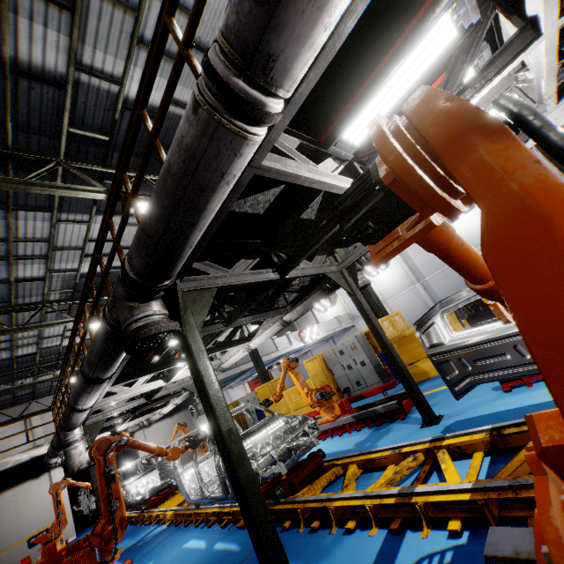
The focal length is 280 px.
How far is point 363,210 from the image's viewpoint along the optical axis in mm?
943

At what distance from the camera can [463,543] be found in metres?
2.44

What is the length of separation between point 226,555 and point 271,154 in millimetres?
5674

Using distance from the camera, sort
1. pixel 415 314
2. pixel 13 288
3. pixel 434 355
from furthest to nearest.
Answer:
1. pixel 415 314
2. pixel 13 288
3. pixel 434 355

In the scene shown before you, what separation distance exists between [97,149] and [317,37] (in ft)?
26.7

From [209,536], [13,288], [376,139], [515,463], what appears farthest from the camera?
[13,288]

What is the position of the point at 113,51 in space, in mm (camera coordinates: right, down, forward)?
(-3485, -4759, 5824)

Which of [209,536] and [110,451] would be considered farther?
[209,536]

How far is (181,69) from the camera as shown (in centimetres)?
279

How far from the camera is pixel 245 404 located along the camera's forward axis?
686 centimetres

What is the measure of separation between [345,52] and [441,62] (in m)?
0.99

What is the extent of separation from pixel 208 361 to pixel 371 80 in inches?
132

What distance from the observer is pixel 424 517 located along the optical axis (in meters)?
2.84

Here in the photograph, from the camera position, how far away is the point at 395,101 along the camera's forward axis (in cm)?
298

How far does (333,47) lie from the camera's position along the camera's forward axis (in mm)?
1659

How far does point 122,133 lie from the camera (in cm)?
734

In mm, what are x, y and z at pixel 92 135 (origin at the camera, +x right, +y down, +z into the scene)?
(-4679, -3632, 6980)

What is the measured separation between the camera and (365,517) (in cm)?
335

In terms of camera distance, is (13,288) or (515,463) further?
(13,288)

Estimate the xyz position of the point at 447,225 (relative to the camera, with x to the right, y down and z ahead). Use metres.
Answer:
(0.75, -0.26, 1.28)

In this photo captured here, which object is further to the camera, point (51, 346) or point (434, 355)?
point (51, 346)

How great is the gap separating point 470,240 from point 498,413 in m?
22.7

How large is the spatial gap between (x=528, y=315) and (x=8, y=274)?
1349 centimetres
